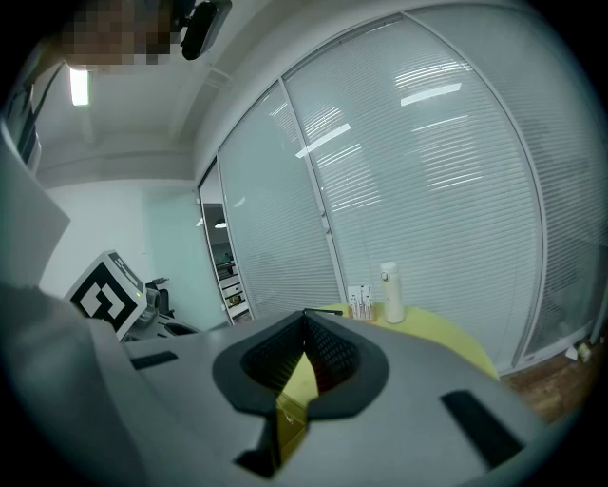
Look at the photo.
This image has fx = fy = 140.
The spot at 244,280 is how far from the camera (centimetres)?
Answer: 118.5 centimetres
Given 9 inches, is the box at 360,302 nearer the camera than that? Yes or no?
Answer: no
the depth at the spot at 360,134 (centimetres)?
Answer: 56.2 centimetres
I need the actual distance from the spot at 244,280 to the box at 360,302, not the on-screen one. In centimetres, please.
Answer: 102.8 centimetres
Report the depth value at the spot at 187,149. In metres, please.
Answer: 1.549 metres
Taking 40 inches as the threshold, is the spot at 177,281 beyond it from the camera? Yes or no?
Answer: yes
